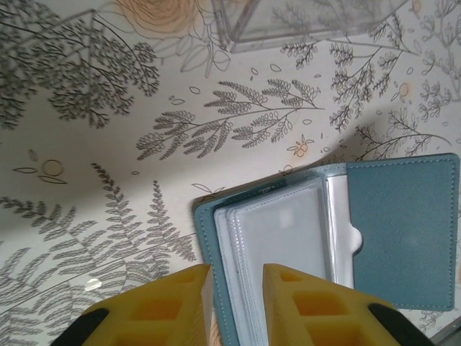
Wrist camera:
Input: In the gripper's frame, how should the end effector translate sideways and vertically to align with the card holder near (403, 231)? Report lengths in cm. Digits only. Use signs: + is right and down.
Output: [10.2, 3.4]
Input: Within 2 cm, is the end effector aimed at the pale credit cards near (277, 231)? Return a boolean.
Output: false
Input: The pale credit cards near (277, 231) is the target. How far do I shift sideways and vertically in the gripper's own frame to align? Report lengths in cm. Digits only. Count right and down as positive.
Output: [2.3, 2.7]
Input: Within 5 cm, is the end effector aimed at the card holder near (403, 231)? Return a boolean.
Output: false
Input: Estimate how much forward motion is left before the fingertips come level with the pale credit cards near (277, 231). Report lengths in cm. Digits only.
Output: 5.9
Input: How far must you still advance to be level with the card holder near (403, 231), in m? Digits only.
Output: 0.069
